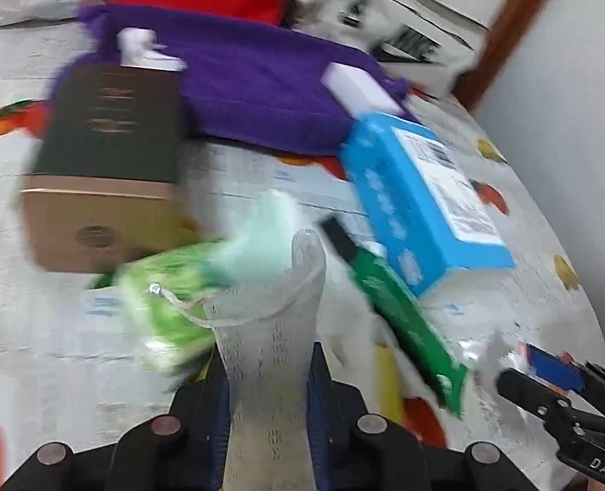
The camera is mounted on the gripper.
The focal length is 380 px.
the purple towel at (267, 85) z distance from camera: 0.365m
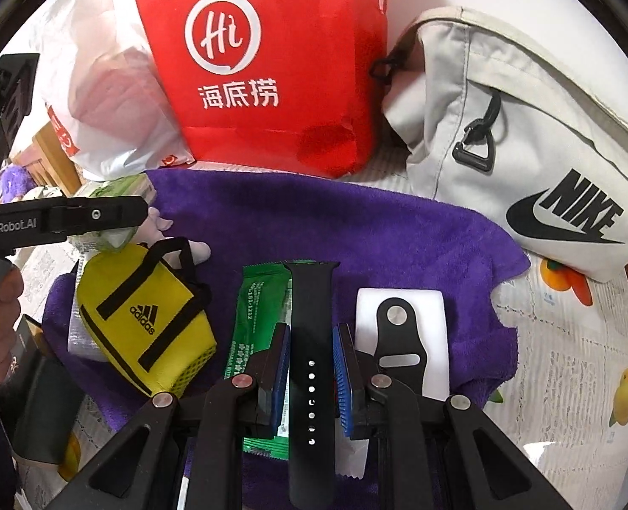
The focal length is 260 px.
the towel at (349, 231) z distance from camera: 0.195m
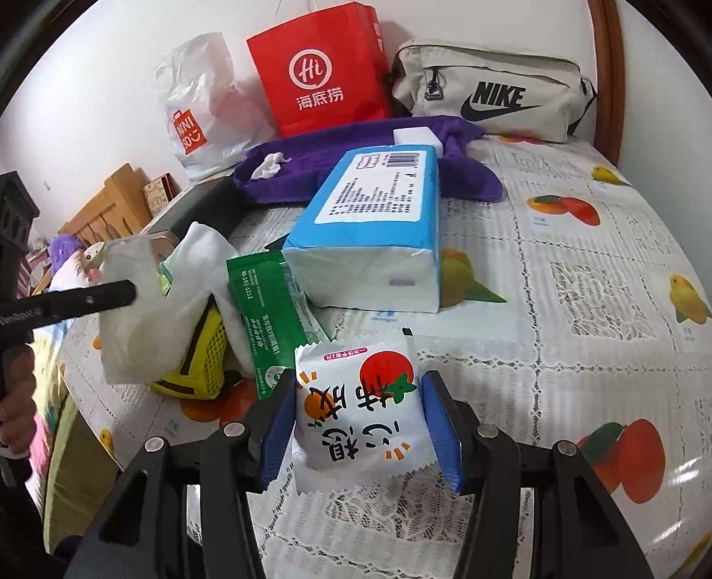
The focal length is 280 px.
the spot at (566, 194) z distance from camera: 0.238m
